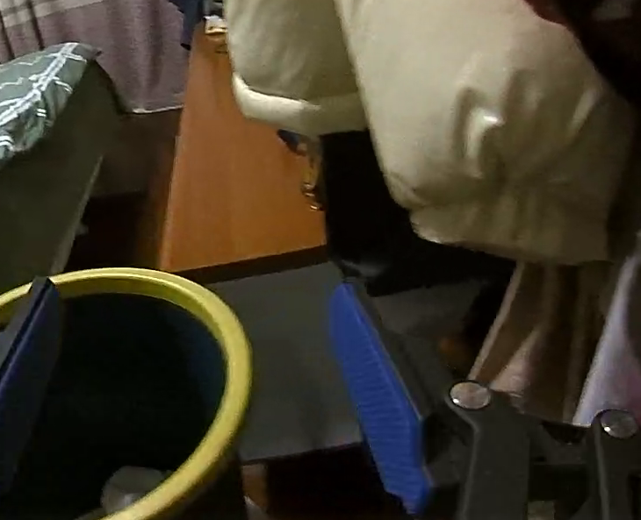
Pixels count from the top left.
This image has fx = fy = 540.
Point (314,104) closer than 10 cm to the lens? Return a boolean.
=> false
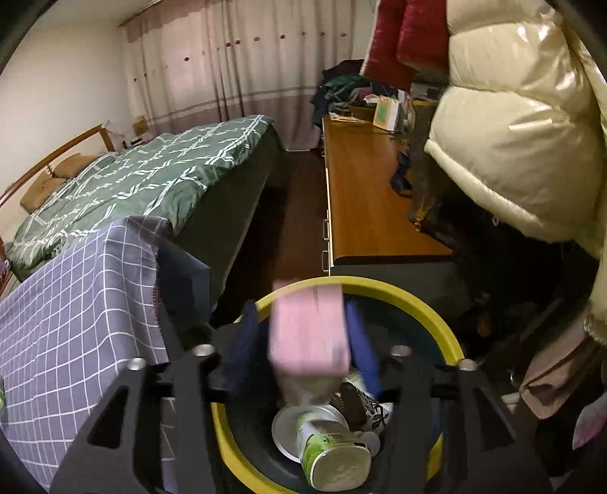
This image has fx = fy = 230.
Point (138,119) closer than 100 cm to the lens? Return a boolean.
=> false
